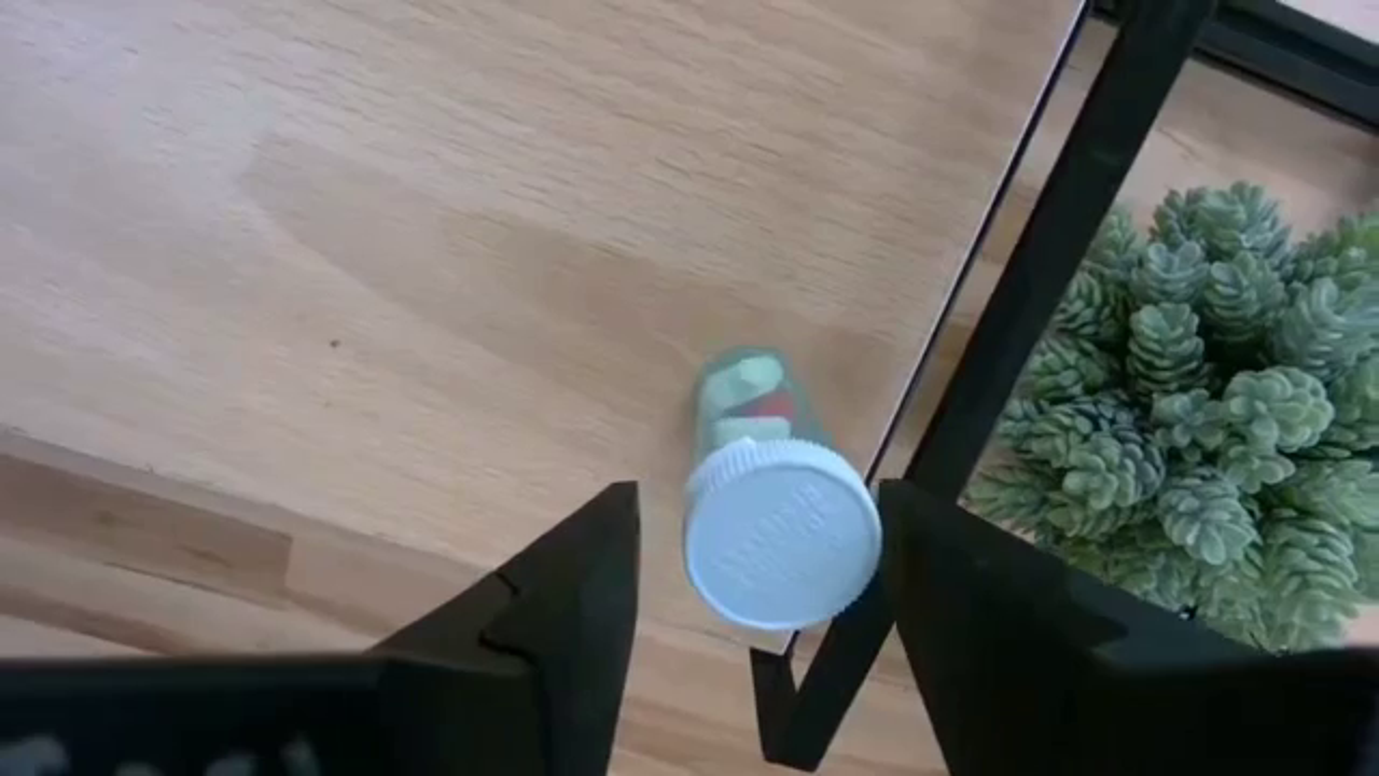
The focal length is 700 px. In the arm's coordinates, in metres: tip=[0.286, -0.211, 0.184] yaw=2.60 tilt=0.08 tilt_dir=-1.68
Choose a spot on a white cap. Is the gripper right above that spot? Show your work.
White cap: pixel (781, 531)
Going straight down, the gripper lands at: (772, 506)
Error right in the picture ~ 0.000 m
Error up in the picture ~ 0.004 m
Picture right, in the arm's axes = (cos(yaw), sin(yaw)) = (cos(2.60), sin(2.60)) = (-0.857, 0.516)
Picture up, in the arm's axes = (-sin(yaw), cos(yaw)) = (-0.516, -0.857)
Move = error right * picture right + error up * picture up = 0.000 * (-0.857, 0.516) + 0.004 * (-0.516, -0.857) = (-0.002, -0.003) m
New position = tip + move = (0.286, -0.211) + (-0.002, -0.003) = (0.284, -0.214) m
Distance to move = sqrt((-0.002)**2 + (-0.003)**2) = 0.004 m
Lined up (within 0.02 m)? 0.004 < 0.02, so yes
